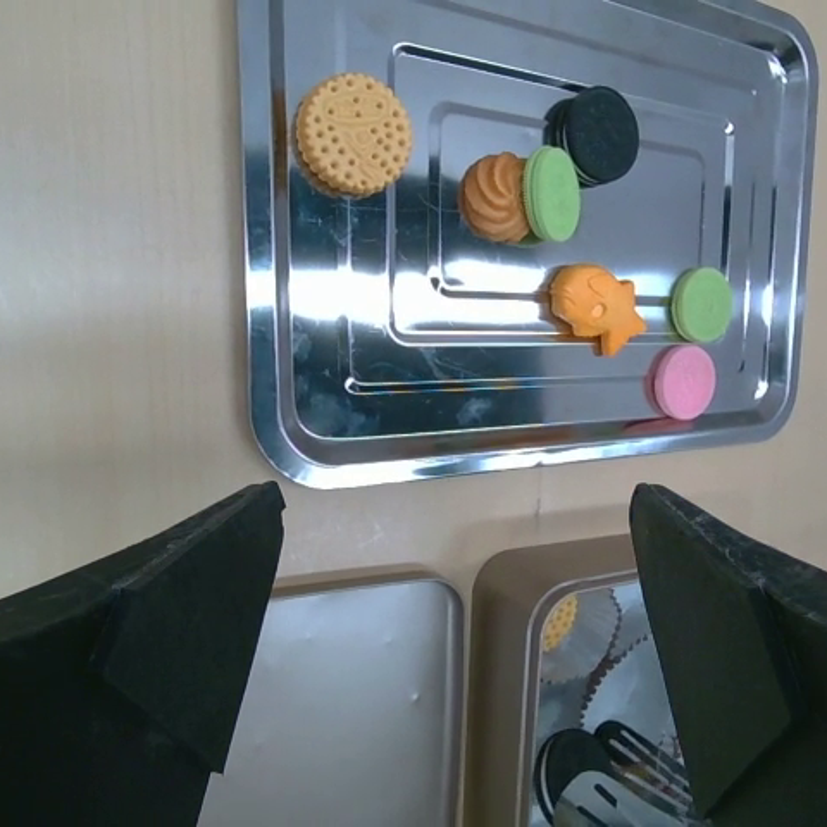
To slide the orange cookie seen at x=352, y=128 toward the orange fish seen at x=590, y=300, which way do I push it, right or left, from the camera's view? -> Right
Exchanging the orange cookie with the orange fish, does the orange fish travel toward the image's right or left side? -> Left
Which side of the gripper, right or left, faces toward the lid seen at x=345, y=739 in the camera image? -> Left
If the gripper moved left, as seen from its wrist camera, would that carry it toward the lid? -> Yes
